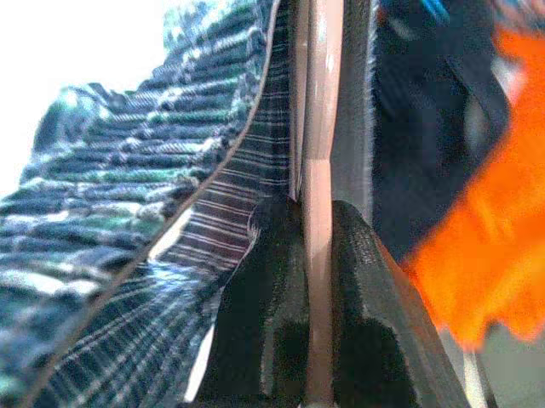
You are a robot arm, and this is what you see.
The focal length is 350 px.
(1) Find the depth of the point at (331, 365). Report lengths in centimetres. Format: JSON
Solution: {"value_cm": 6}
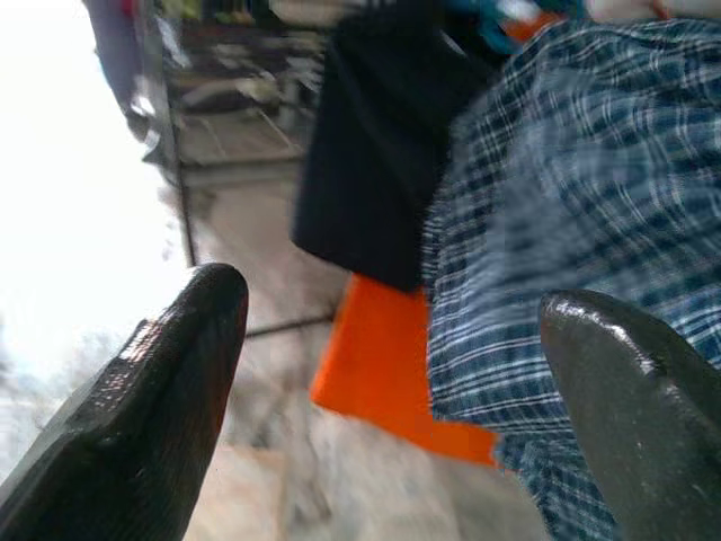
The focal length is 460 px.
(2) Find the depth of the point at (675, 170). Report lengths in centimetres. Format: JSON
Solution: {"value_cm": 22}
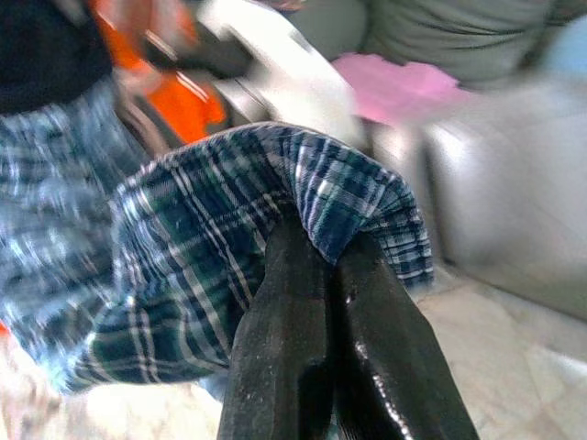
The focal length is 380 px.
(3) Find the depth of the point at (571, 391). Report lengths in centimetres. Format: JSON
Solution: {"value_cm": 85}
